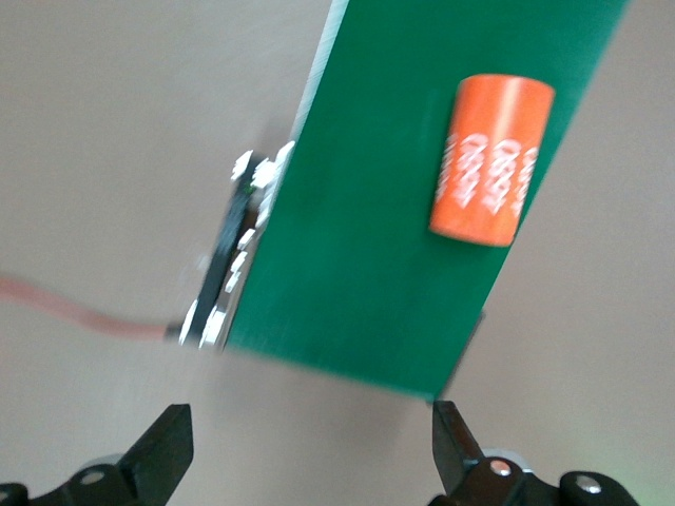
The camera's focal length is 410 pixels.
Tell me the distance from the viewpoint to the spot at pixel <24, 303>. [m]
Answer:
around 0.307 m
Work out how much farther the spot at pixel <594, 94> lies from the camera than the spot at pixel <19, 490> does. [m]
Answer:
around 0.212 m
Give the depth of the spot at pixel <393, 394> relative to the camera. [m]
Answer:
around 0.363 m
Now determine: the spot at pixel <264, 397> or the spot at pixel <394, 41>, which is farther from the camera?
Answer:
the spot at pixel <264, 397>
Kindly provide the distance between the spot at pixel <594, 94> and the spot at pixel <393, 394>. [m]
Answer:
around 0.292 m
